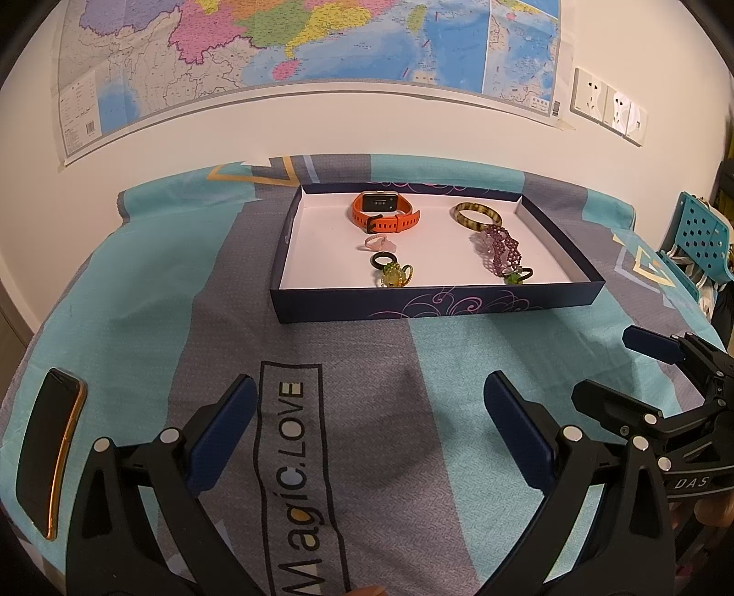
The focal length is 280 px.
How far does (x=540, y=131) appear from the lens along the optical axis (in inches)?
13.53

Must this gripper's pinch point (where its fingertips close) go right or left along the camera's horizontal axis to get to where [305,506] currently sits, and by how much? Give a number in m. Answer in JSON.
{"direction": "left", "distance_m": 0.031}

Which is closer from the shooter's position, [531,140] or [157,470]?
[157,470]

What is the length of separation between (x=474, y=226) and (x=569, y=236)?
0.17m

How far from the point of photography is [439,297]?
7.54 inches

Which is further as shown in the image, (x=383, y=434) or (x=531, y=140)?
(x=531, y=140)

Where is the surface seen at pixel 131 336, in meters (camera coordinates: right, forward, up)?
(-0.196, 0.170, -0.033)

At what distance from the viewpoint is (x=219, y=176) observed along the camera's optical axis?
34.1cm

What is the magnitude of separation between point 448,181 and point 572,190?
263 mm

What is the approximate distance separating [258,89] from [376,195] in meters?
0.23

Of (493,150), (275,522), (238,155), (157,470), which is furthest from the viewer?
(493,150)

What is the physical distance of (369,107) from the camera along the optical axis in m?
0.32

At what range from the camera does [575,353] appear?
0.18m

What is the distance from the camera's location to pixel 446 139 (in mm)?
360

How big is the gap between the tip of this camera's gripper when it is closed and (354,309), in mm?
68

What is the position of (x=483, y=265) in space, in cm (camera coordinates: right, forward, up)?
(11.1, 25.6, 3.0)

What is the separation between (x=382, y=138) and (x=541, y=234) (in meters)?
0.25

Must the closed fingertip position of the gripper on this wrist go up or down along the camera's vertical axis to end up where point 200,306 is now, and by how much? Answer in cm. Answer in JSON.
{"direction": "up", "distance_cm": 2.6}

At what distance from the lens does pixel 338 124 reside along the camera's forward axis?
33.7cm

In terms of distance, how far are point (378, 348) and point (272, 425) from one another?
3.34 inches

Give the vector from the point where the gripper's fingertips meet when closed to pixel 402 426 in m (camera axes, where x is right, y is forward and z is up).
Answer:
(0.019, 0.015, -0.039)

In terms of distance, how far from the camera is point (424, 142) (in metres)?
0.36

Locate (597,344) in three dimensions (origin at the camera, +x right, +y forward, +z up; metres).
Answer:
(0.203, 0.187, -0.043)

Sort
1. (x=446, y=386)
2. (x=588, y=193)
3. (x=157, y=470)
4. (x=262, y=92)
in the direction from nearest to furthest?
(x=157, y=470) → (x=446, y=386) → (x=262, y=92) → (x=588, y=193)

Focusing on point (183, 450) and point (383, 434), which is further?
point (383, 434)

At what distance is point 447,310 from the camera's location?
0.20 meters

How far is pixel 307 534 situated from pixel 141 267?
296 millimetres
